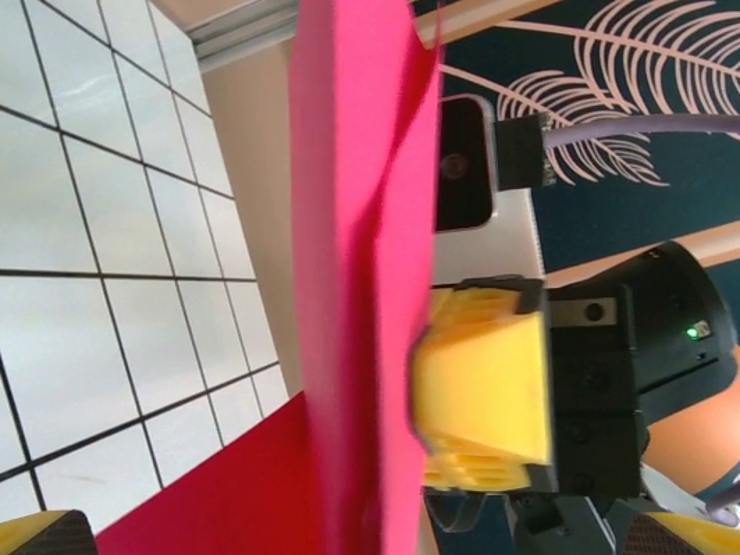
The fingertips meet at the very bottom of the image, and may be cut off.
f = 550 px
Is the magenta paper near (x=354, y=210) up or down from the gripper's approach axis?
up
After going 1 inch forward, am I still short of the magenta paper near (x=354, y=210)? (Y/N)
N
